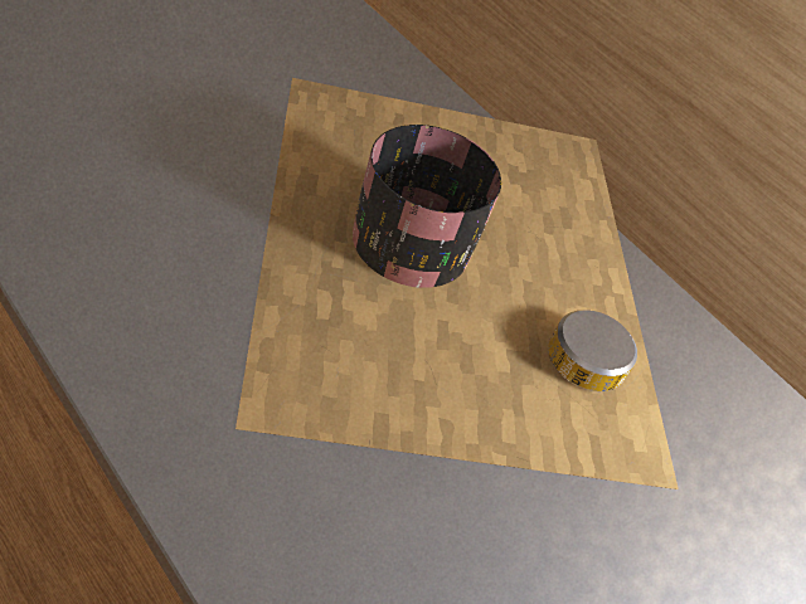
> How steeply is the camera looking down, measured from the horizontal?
Approximately 46°
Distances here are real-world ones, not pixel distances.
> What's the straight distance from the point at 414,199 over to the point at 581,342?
Approximately 0.261 m
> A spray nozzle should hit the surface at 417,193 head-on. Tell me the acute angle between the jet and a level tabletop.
Approximately 3°
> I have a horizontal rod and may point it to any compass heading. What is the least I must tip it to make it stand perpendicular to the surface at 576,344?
Approximately 89°
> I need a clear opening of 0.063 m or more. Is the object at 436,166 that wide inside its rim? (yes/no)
Yes
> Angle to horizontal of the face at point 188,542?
Approximately 0°
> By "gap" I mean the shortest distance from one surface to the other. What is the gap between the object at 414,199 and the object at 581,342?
Approximately 0.117 m
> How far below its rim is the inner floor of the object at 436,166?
Approximately 0.107 m
